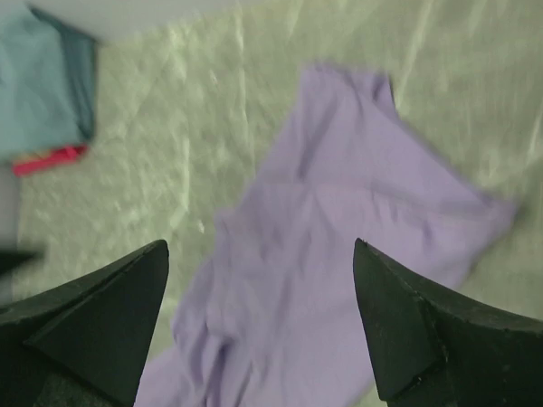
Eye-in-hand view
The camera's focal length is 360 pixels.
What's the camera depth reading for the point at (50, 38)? 22.0 in
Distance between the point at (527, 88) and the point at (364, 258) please 10.3 in
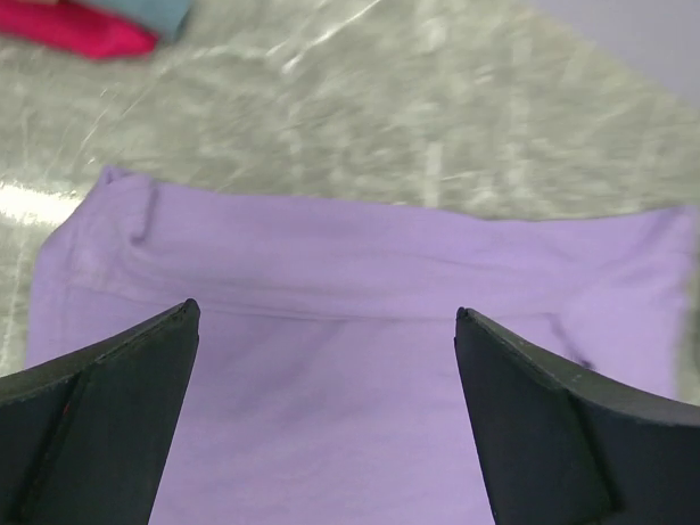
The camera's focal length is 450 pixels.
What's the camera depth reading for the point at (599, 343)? 19.2 in
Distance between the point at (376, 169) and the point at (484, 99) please 5.4 in
